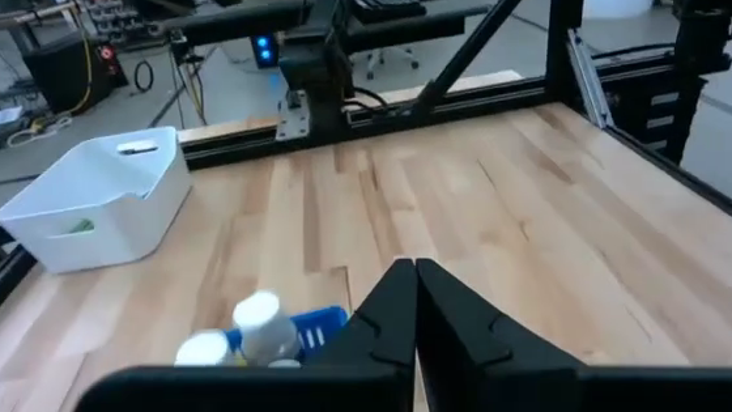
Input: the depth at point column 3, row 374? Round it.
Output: 0.4 meters
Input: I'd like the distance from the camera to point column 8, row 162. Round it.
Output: 3.3 meters
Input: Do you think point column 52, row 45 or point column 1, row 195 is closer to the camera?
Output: Point column 1, row 195
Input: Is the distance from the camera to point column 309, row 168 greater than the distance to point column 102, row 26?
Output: No
